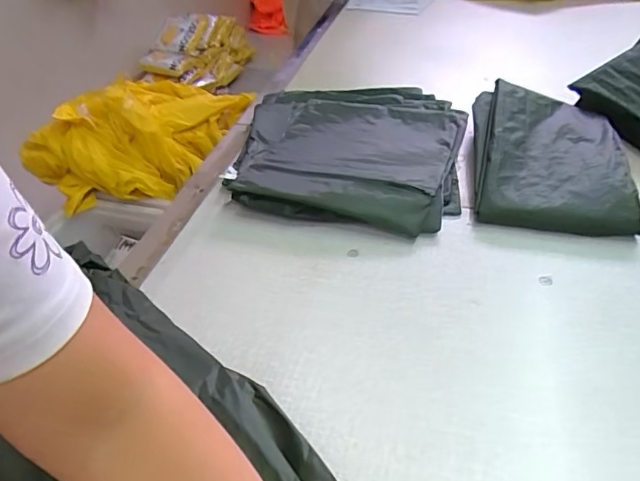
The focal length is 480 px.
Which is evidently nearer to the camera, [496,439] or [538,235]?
[496,439]

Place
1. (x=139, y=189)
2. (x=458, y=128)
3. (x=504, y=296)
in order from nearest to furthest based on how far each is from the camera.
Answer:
(x=504, y=296), (x=458, y=128), (x=139, y=189)

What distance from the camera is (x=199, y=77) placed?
85.06 inches

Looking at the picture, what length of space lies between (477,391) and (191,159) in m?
1.20

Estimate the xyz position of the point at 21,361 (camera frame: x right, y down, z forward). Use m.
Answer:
(-0.143, 0.058, 0.228)

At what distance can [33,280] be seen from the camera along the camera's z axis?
0.751 ft

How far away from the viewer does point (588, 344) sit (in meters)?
0.48

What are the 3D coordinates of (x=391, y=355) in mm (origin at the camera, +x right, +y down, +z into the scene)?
(70, 113, 482)

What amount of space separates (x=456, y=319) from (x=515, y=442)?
12.9 cm

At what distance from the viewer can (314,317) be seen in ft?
1.72

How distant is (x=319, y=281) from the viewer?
0.56 meters

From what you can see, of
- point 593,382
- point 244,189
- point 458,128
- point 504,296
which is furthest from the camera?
point 458,128

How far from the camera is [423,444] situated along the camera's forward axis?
1.360 feet

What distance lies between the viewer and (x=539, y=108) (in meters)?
0.75

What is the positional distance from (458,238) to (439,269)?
62 mm

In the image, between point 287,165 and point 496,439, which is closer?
point 496,439

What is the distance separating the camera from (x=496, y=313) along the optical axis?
51.3cm

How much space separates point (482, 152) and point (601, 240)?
187mm

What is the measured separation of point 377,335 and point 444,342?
66 mm

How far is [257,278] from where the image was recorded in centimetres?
57.3

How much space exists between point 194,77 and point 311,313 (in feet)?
6.29

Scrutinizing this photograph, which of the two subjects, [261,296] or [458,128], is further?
[458,128]

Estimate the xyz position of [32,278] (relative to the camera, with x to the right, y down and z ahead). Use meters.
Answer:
(-0.139, 0.018, 0.228)
